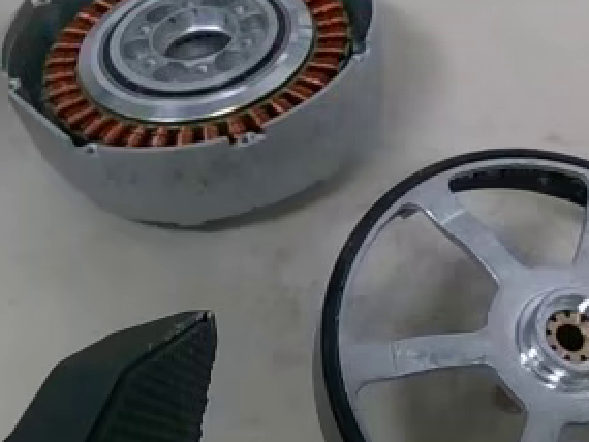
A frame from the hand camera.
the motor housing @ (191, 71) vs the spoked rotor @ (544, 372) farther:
motor housing
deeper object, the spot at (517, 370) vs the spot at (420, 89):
spot at (420, 89)
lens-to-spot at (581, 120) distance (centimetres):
20.9
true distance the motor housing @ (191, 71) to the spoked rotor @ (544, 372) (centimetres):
11.5
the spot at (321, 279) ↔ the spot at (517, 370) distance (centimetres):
6.2
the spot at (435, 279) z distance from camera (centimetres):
18.4
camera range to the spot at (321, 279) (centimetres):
18.9
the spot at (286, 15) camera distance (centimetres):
21.5
